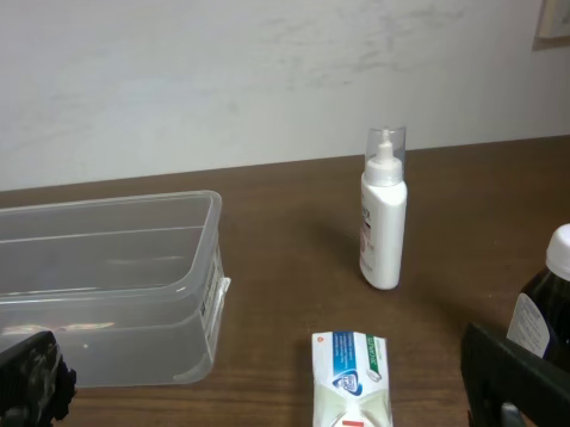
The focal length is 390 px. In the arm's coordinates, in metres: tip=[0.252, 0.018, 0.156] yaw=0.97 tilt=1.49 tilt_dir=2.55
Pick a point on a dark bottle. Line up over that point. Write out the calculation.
Dark bottle: pixel (565, 301)
Spot straight below the gripper: below the image
Gap right in the image ≈ 0.162 m
Gap up in the image ≈ 0.091 m
Image right, in the arm's axes = (cos(yaw), sin(yaw)) = (cos(0.97), sin(0.97)) = (0.565, 0.825)
Image up, in the arm's axes = (-sin(yaw), cos(yaw)) = (-0.825, 0.565)
Move = gap right * image right + gap up * image up = 0.162 * (0.565, 0.825) + 0.091 * (-0.825, 0.565) = (0.016, 0.185) m
New position = tip + move = (0.252, 0.018) + (0.016, 0.185) = (0.268, 0.203) m
Length of the move = sqrt(0.016^2 + 0.185^2) = 0.186 m
Lined up before the move (within 0.02 m)? 0.186 >= 0.02, so no
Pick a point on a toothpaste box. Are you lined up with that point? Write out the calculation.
Toothpaste box: pixel (351, 378)
Spot straight below the gripper: below the image
Gap right in the image ≈ 0.047 m
Gap up in the image ≈ 0.089 m
Image right, in the arm's axes = (cos(yaw), sin(yaw)) = (cos(0.97), sin(0.97)) = (0.565, 0.825)
Image up, in the arm's axes = (-sin(yaw), cos(yaw)) = (-0.825, 0.565)
Move = gap right * image right + gap up * image up = 0.047 * (0.565, 0.825) + 0.089 * (-0.825, 0.565) = (-0.047, 0.089) m
New position = tip + move = (0.252, 0.018) + (-0.047, 0.089) = (0.205, 0.107) m
Length of the move = sqrt((-0.047)^2 + 0.089^2) = 0.101 m
Lined up (within 0.02 m)? 0.101 >= 0.02, so no
